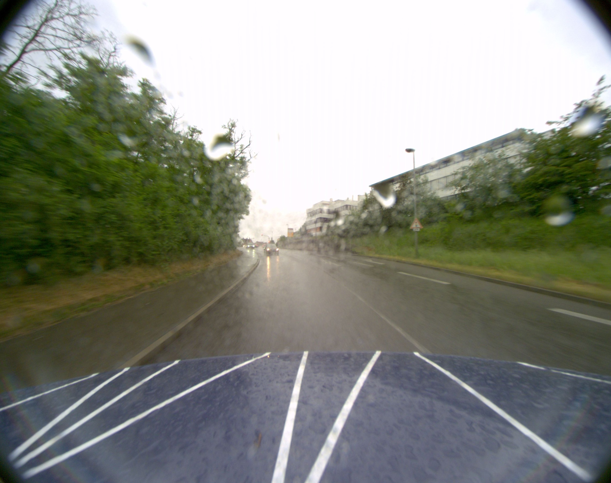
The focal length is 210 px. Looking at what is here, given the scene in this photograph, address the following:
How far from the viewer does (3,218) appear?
3.90 m

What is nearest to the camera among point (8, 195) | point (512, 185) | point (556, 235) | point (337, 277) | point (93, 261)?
point (8, 195)

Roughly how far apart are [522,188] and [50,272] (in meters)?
23.4

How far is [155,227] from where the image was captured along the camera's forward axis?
8467mm

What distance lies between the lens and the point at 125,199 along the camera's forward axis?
697 centimetres

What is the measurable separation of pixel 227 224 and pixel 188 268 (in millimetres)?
12143

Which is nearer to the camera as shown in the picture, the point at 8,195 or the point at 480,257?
the point at 8,195

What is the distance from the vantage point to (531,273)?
7214 millimetres

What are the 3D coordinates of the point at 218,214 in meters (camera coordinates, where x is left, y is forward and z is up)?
(7.14, 17.28, 2.35)

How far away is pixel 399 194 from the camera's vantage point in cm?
2365

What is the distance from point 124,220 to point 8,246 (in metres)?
2.48

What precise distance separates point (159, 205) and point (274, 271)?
654cm

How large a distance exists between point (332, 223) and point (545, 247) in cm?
2989

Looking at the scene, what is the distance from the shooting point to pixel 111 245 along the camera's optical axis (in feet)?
18.6

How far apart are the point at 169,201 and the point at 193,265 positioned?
3.51 metres

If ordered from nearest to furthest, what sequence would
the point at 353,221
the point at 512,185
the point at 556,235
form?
the point at 556,235 → the point at 512,185 → the point at 353,221

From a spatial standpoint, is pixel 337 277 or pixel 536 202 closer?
pixel 337 277

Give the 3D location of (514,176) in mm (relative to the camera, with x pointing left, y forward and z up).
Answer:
(-15349, 15815, 4991)

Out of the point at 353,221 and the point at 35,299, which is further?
the point at 353,221

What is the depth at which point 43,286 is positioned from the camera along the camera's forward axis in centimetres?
449

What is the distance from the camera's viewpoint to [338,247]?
31.0m

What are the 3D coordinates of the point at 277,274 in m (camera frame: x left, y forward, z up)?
(1.59, 11.56, -1.62)

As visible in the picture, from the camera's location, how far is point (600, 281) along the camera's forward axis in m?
5.64
